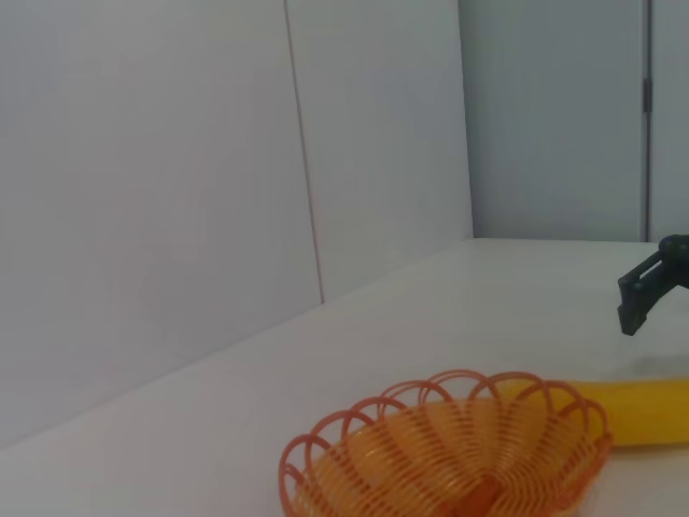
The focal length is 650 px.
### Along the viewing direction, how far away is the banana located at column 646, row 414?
Approximately 15 inches.

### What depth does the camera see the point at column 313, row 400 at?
Approximately 20 inches.

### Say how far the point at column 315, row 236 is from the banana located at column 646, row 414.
Approximately 16 inches.

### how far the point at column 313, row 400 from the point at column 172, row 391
Approximately 5 inches.

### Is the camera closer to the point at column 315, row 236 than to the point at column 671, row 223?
Yep.

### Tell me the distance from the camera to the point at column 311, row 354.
Approximately 24 inches.

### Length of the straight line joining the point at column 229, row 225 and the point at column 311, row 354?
Approximately 6 inches.

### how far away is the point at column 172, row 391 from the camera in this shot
Approximately 22 inches.

